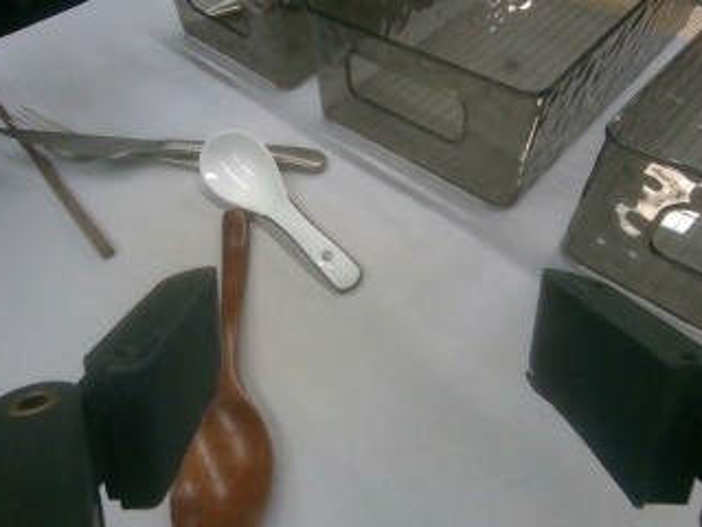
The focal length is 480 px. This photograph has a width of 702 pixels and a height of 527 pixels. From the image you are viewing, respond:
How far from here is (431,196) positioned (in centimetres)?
28.6

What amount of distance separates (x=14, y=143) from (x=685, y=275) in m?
0.429

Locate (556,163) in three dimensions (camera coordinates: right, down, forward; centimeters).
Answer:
(12.5, -6.1, 29.5)

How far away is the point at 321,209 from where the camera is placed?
0.286 metres

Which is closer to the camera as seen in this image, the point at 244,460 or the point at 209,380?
the point at 209,380

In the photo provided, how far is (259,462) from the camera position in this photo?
187mm

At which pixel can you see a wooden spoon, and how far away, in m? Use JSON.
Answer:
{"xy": [224, 420], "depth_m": 0.194}

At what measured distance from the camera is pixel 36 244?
0.284m

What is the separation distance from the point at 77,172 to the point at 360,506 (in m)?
0.282

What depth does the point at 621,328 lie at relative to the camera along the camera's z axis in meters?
0.076

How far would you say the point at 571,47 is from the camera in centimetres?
36.6

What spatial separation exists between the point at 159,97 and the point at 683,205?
0.348 metres

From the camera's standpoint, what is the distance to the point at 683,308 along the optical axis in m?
0.220

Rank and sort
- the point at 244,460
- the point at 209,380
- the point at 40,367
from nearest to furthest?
the point at 209,380, the point at 244,460, the point at 40,367

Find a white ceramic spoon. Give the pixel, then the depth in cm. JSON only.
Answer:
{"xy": [268, 198], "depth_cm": 27.7}

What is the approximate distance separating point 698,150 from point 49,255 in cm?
39.6

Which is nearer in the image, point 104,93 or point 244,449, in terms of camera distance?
point 244,449

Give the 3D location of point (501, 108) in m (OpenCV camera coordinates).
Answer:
(0.071, -0.073, 0.228)

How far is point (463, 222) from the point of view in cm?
27.3
